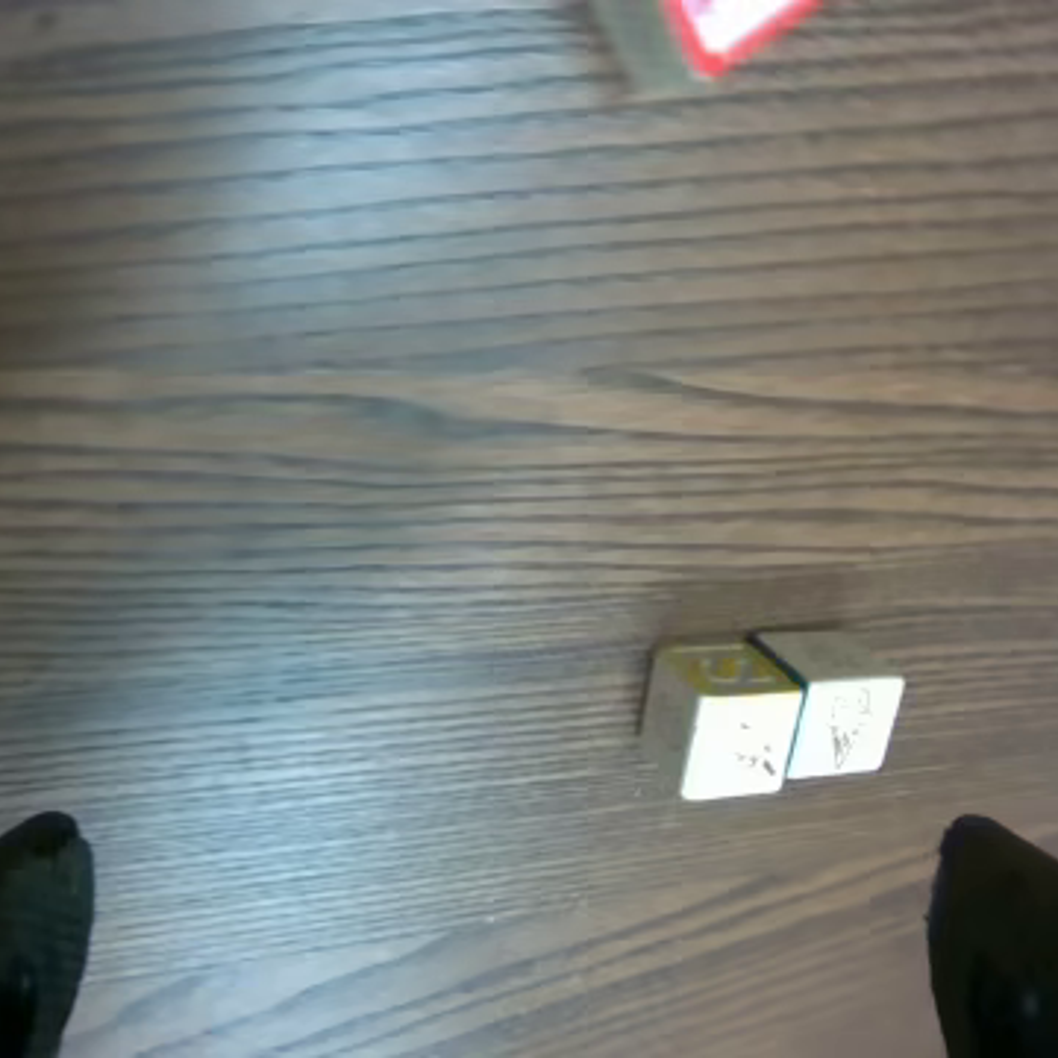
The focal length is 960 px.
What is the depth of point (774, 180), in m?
0.225
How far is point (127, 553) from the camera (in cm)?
21.2
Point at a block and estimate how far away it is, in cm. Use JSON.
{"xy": [724, 695], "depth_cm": 24.0}
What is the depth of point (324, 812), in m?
0.250
